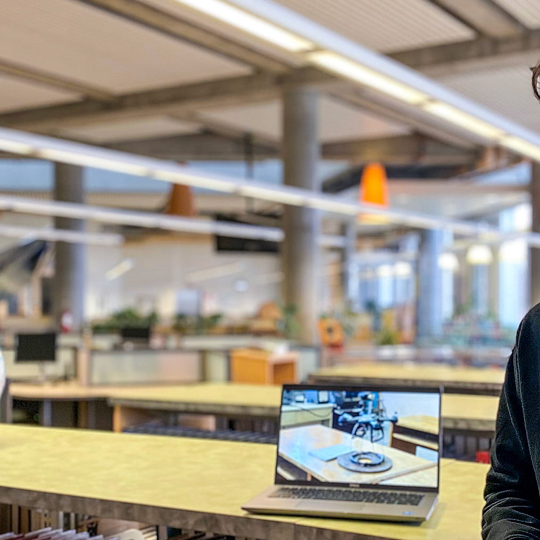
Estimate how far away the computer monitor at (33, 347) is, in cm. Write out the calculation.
Edges: (15, 347), (56, 347)
True size ≈ 35.8 cm
Size in pixels = 56 − 15 = 41 px
Focal length ≈ 830 px
Distance = focal length × true size ÷ size in pixels = 830 × 35.8 ÷ 41 = 724.7 cm
